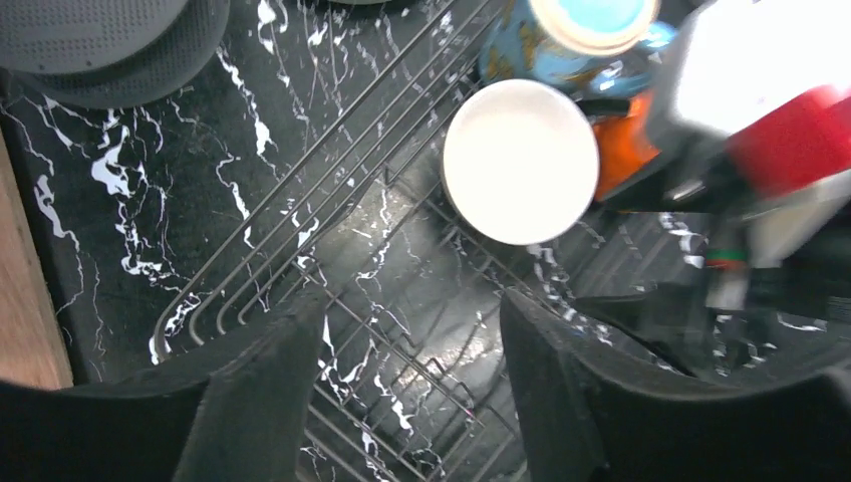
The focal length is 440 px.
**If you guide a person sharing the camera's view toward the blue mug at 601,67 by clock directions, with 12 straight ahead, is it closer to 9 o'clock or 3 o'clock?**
3 o'clock

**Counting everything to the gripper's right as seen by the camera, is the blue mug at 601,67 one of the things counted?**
Yes

